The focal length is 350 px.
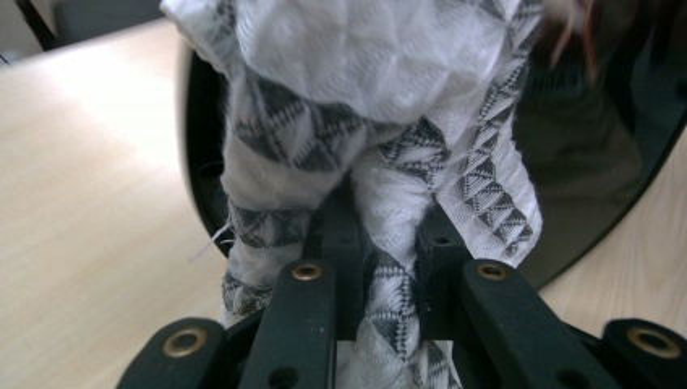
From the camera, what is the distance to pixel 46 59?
13.71 inches

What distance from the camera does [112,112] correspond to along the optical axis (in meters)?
0.297

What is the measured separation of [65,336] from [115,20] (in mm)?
1044

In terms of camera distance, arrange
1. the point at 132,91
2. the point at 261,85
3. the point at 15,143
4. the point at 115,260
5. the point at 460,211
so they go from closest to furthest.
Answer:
1. the point at 261,85
2. the point at 460,211
3. the point at 115,260
4. the point at 15,143
5. the point at 132,91

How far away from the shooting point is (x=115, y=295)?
18.9cm

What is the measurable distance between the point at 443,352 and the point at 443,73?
67 millimetres

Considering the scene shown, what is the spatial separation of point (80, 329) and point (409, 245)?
18.3 cm

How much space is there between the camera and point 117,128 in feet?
0.925

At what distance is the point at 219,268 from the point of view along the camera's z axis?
20.4cm

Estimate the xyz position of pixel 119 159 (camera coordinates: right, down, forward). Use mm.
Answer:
(-167, -26, 259)

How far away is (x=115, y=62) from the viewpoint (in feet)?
1.154

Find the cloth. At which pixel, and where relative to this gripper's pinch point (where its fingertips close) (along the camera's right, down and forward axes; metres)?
(381, 96), offset (-0.001, -0.029, -0.037)

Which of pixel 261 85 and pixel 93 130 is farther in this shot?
pixel 93 130

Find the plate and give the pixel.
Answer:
(600, 177)

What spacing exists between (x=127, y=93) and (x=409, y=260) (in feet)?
1.094

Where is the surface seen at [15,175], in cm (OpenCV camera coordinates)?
(-22.8, -1.3, 24.2)

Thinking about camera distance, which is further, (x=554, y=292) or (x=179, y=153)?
(x=179, y=153)

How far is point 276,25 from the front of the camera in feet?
0.226

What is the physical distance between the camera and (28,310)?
7.12 inches
